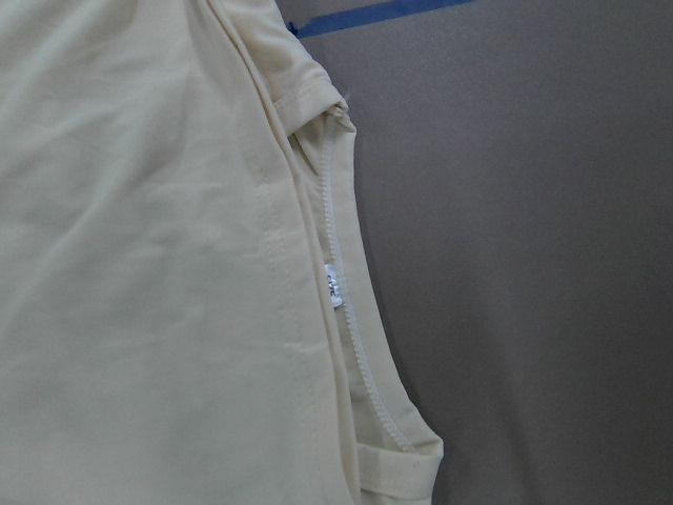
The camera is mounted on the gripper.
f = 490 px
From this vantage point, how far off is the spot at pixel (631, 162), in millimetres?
In this image, the depth of the spot at pixel (631, 162) is roughly 234 millimetres.

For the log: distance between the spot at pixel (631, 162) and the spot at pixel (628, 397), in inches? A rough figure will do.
Going straight from the spot at pixel (631, 162) to the spot at pixel (628, 397) covers 4 inches.

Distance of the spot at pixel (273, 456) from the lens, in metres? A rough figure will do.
The estimated depth of the spot at pixel (273, 456) from the camera is 0.22 metres.

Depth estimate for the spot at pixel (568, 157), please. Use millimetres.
From the viewpoint of this photo, the spot at pixel (568, 157) is 236 millimetres away.

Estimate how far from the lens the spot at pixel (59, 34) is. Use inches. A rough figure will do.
In camera coordinates, the spot at pixel (59, 34) has a depth of 10 inches.

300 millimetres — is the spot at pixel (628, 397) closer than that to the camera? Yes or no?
Yes.

